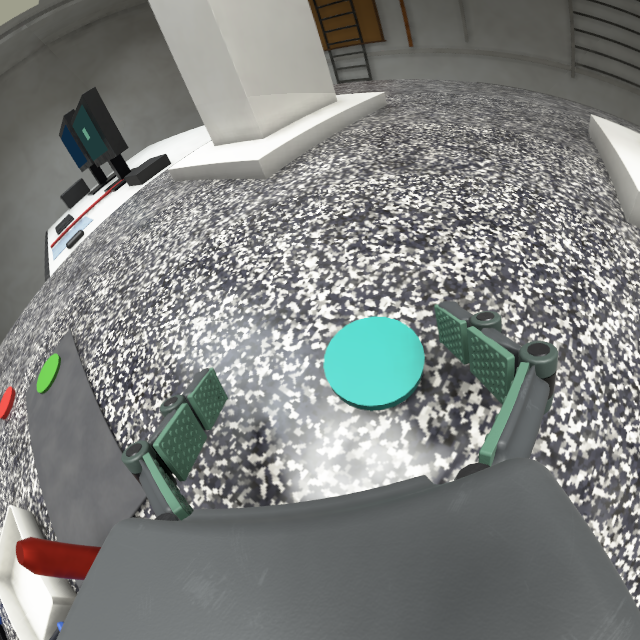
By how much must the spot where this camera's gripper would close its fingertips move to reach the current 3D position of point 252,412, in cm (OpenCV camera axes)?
(-5.1, 4.5, 2.8)

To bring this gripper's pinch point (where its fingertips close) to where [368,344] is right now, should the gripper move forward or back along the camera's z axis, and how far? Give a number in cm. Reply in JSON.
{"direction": "forward", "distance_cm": 2.7}

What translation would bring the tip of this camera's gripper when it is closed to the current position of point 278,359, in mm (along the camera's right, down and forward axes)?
(-35, 9, 50)

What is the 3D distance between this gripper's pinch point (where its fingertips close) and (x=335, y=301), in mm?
80

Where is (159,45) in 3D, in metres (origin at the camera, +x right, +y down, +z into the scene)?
(-2.342, -4.005, 2.372)

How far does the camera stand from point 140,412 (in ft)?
0.724

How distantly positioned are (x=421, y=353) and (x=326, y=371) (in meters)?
0.064

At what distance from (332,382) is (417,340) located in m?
0.064

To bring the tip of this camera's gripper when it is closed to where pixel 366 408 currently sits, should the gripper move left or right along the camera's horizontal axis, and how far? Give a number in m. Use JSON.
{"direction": "right", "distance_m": 0.026}

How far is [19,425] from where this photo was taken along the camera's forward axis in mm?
258

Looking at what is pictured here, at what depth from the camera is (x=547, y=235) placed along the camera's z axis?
0.223 m

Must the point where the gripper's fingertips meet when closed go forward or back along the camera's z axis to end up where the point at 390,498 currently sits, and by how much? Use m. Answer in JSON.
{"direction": "back", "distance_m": 0.126}

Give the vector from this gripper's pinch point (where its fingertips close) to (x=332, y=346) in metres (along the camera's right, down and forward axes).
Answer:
(0.006, -0.003, 0.033)

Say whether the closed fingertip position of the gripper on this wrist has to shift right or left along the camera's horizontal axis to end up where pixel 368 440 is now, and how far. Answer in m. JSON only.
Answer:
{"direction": "right", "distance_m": 0.027}

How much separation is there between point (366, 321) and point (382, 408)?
65 millimetres

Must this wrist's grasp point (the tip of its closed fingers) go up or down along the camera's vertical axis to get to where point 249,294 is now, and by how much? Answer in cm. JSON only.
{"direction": "up", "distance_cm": 4.6}

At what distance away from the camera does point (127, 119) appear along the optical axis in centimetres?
269.6

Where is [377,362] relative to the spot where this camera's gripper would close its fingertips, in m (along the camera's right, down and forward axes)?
(0.035, 0.007, 0.017)

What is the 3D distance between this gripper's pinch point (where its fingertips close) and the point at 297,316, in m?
0.079

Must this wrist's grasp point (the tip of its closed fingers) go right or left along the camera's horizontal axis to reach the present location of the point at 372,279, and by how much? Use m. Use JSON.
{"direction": "right", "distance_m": 0.042}
